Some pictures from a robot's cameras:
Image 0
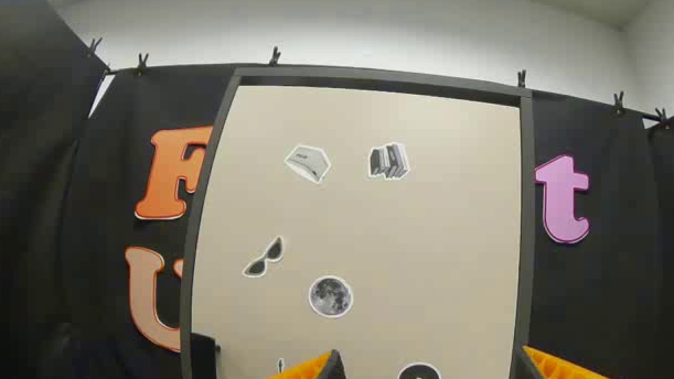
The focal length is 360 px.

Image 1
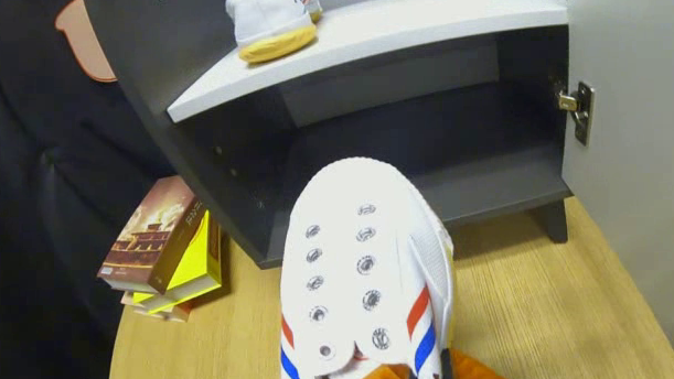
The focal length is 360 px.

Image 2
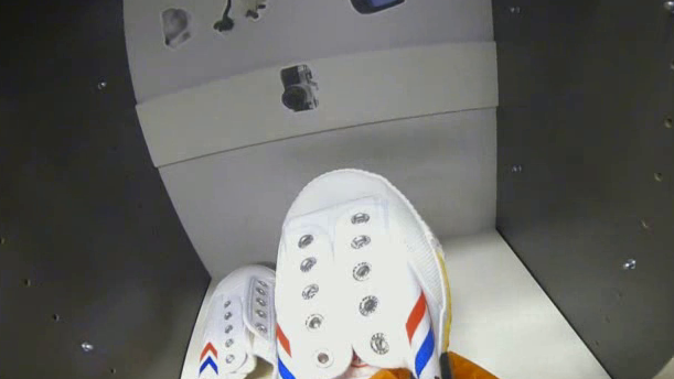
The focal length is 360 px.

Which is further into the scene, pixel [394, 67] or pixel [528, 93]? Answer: pixel [394, 67]
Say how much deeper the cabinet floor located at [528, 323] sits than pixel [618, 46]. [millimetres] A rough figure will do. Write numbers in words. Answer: one hundred five millimetres
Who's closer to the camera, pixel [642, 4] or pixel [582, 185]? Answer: pixel [642, 4]
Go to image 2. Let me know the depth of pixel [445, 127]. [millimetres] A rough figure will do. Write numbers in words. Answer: three hundred ten millimetres
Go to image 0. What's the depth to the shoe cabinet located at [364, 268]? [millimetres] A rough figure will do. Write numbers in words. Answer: three hundred twenty-eight millimetres
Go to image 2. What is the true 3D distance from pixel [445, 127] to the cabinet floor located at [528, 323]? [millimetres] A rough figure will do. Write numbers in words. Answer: two hundred seven millimetres
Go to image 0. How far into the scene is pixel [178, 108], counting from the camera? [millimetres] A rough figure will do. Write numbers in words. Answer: one thousand thirteen millimetres
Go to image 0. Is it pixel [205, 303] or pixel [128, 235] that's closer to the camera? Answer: pixel [205, 303]
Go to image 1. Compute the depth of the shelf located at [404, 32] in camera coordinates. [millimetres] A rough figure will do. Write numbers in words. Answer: two hundred twenty-six millimetres
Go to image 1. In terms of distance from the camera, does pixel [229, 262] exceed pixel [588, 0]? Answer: yes
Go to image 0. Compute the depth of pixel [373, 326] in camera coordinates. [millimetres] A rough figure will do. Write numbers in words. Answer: three hundred nine millimetres
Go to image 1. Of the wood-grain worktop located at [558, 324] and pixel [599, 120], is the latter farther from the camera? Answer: no
